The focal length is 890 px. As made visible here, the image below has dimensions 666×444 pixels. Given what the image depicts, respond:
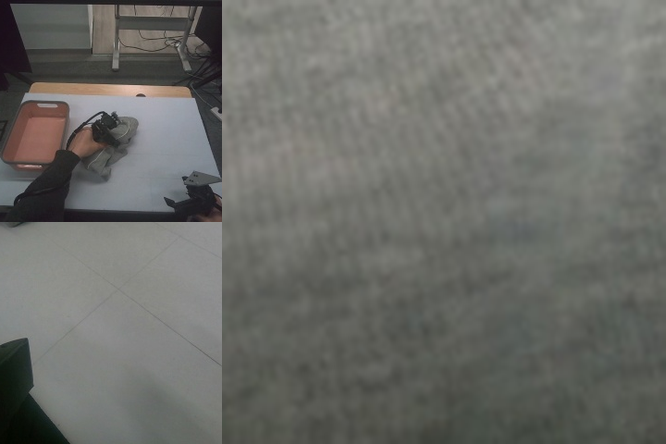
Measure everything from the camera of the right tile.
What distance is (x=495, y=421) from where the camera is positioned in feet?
0.221

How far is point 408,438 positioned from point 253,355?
13 mm

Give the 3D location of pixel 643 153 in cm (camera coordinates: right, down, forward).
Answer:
(1.5, -0.5, 7.4)

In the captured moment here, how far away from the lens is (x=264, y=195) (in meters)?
0.064

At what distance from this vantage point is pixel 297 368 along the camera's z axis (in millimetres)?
64

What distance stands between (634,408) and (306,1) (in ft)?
0.130

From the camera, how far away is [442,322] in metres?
0.066

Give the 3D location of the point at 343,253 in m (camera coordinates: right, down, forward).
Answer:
(-0.007, 0.002, 0.065)

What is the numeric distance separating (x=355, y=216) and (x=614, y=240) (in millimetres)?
21

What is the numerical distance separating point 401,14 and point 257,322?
26 mm

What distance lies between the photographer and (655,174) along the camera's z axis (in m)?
0.075

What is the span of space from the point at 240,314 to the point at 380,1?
2.6 cm

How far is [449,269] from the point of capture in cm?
6.6

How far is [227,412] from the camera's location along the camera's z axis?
2.50 inches

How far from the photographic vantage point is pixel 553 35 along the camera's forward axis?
72mm

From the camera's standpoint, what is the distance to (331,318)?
6.4cm

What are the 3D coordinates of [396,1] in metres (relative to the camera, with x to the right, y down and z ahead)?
(-0.004, -0.017, 0.069)
